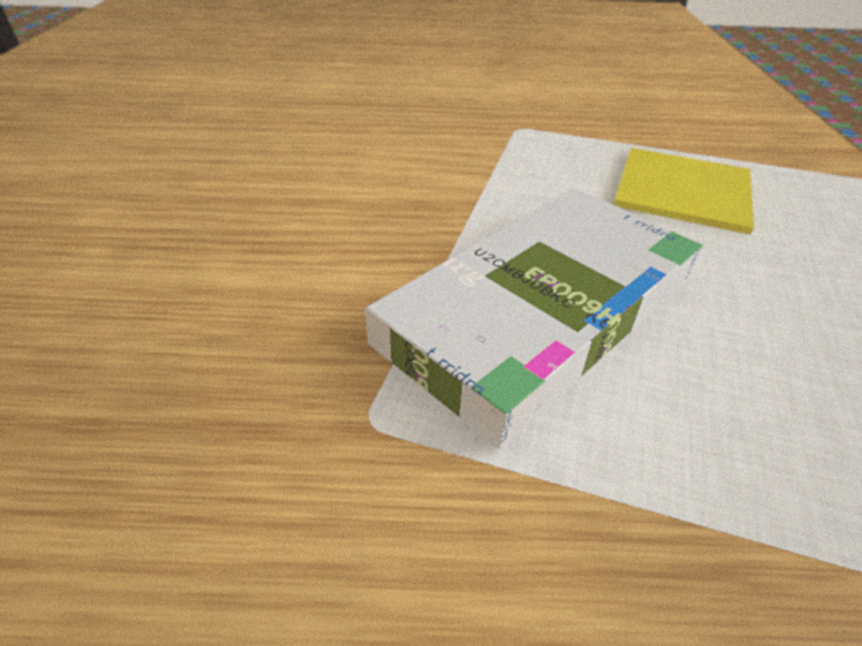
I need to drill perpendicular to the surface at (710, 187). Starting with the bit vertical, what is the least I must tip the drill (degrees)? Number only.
0

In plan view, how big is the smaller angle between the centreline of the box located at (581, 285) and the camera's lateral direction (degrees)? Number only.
44

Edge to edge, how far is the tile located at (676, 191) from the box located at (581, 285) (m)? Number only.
0.04

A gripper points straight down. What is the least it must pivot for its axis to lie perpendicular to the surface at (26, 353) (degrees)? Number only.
0

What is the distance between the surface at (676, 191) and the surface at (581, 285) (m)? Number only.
0.16

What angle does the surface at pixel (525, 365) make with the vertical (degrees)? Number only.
90

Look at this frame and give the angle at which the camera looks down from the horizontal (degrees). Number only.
43

